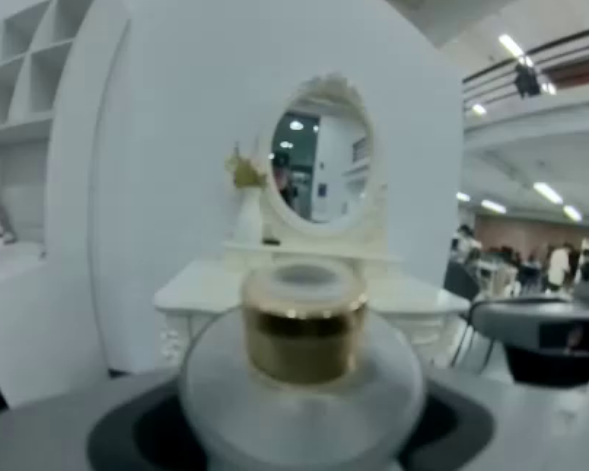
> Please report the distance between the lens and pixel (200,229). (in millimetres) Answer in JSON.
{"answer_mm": 866}
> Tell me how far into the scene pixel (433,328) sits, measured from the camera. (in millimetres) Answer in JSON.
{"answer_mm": 594}
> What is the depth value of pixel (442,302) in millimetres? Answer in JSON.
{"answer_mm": 633}
